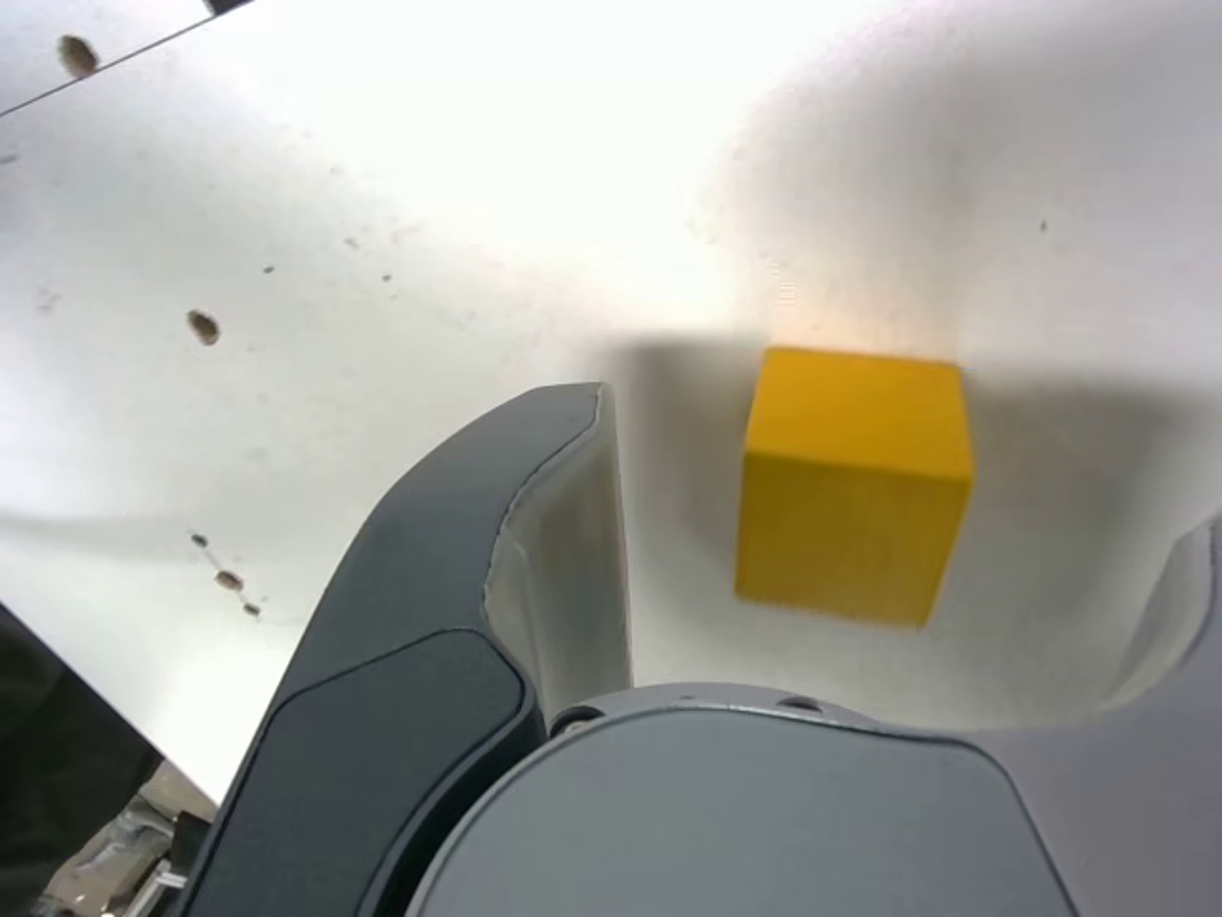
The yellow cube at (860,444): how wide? Best guess: 3.9cm.
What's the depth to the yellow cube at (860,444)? I'd estimate 13.6cm.
